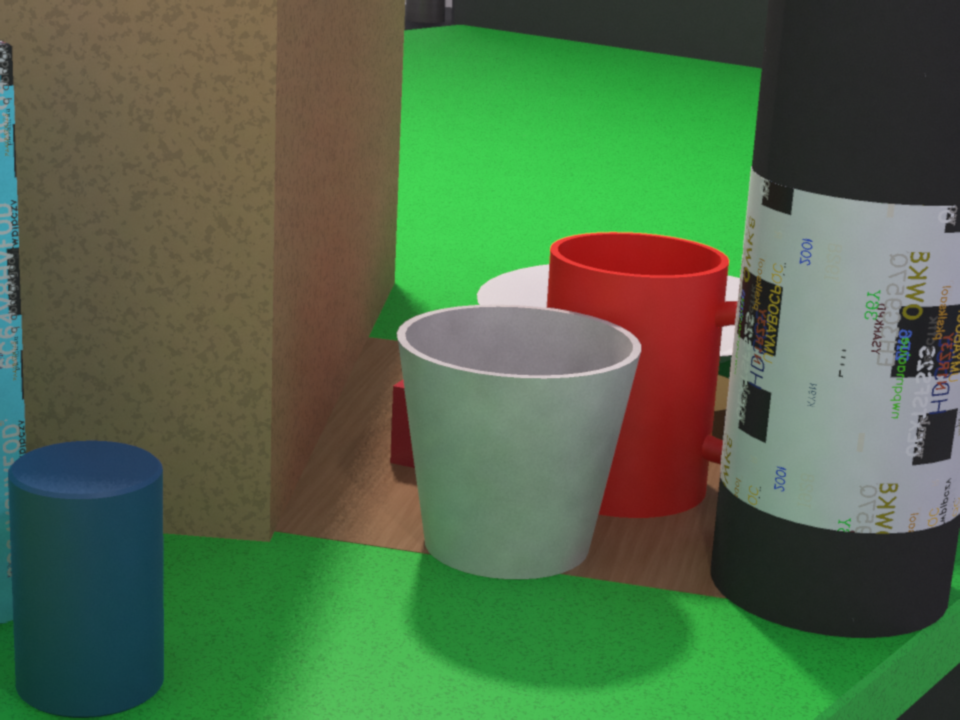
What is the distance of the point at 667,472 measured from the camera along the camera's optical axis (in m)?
0.682

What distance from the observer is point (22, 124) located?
1.980ft

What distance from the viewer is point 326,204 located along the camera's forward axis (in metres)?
0.725

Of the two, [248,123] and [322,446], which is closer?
[248,123]

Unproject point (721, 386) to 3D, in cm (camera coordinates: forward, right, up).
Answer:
(79.0, 11.3, -1.2)

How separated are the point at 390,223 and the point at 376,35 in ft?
0.476

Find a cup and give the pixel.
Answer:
(513, 433)

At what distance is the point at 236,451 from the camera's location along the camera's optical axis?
2.085ft

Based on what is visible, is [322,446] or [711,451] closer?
[711,451]

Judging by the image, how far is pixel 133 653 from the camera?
0.516 m

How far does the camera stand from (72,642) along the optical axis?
50.7cm

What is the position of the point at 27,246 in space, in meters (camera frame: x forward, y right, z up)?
(0.617, -0.165, 0.041)

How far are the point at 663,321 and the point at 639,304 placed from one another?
12 mm

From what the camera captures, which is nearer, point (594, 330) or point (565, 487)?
point (565, 487)

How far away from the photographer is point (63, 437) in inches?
25.16

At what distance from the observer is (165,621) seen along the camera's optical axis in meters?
0.579

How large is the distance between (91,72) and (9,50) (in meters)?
0.079

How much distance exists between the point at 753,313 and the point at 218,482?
0.690ft
